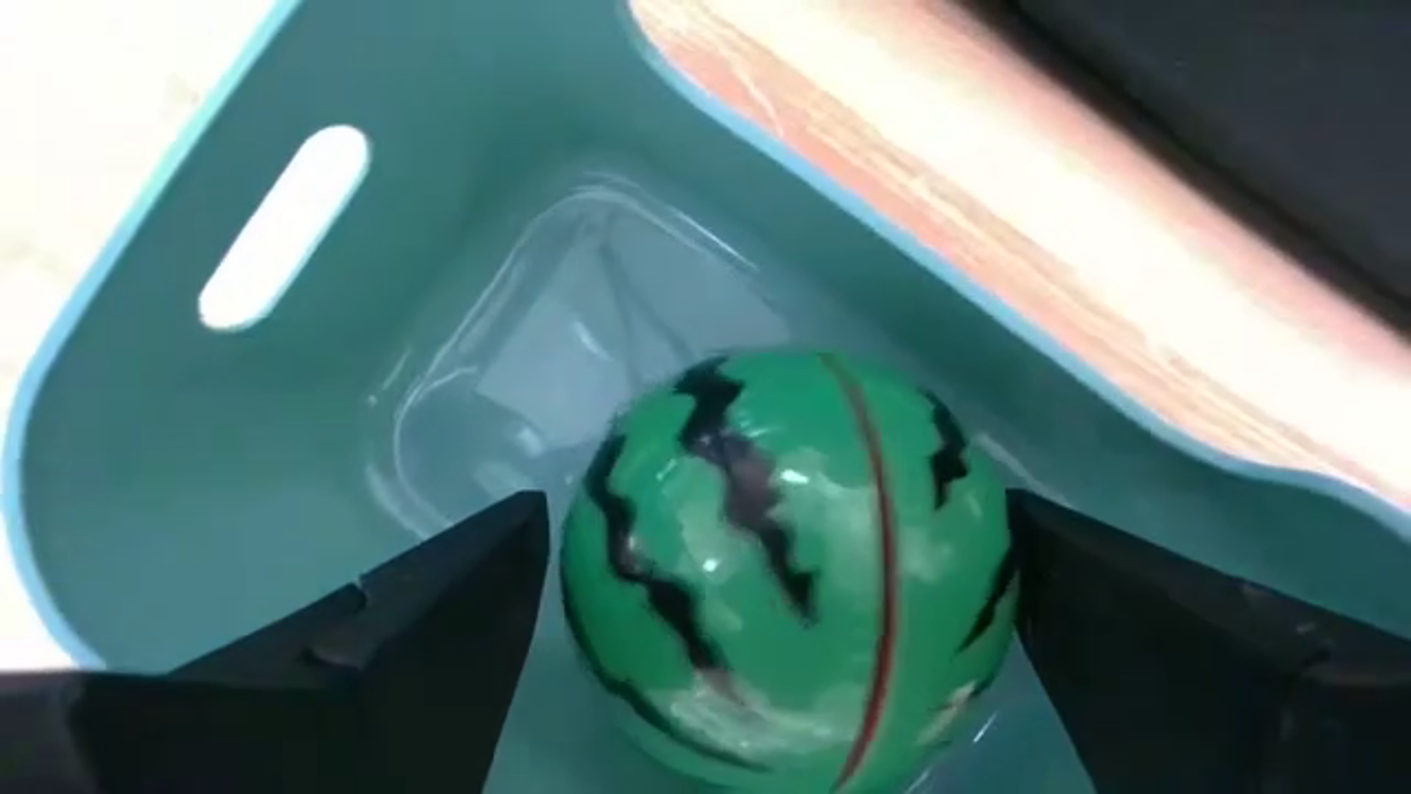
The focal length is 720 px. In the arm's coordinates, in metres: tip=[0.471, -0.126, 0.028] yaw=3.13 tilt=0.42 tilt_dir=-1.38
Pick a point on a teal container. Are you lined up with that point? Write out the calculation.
Teal container: at (585, 234)
Spot straight below the gripper: (777, 528)
Offset right in the picture ≈ -0.037 m
Offset up in the picture ≈ 0.054 m
Picture right, in the arm's axes = (cos(yaw), sin(yaw)) = (cos(3.13), sin(3.13)) = (-1.000, 0.012)
Picture up, in the arm's axes = (-sin(yaw), cos(yaw)) = (-0.012, -1.000)
Move = offset right × picture right + offset up × picture up = -0.037 × (-1.000, 0.012) + 0.054 × (-0.012, -1.000) = (0.036, -0.054) m
New position = tip + move = (0.471, -0.126) + (0.036, -0.054) = (0.507, -0.180) m
Distance to move = √(0.036² + (-0.054)²) = 0.065 m
Lined up (within 0.02 m)? 0.065 ≥ 0.02, so no
